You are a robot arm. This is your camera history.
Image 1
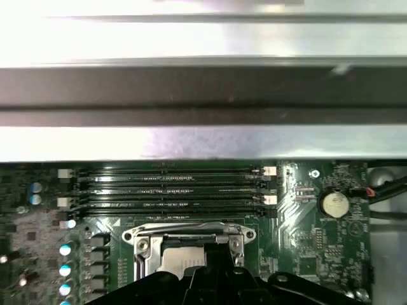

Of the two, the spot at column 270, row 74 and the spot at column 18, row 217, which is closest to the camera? The spot at column 270, row 74, by the look of it.
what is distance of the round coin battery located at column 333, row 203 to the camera 192 mm from the camera.
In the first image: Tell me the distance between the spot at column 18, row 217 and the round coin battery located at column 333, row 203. Straight line: 244 mm.
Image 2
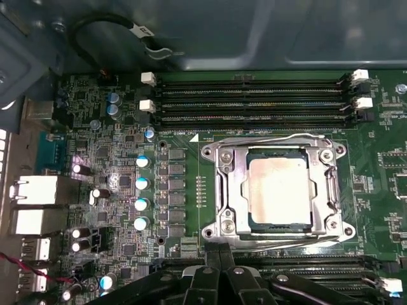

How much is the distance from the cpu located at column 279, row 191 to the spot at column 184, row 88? approx 98 mm
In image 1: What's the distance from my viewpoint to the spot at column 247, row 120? That's 48 mm.
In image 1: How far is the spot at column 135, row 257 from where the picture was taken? 189 mm.
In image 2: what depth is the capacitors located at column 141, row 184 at About 167 mm from the camera.
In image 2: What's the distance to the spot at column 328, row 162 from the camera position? It's 172 mm away.
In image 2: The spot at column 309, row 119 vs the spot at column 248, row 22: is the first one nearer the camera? No
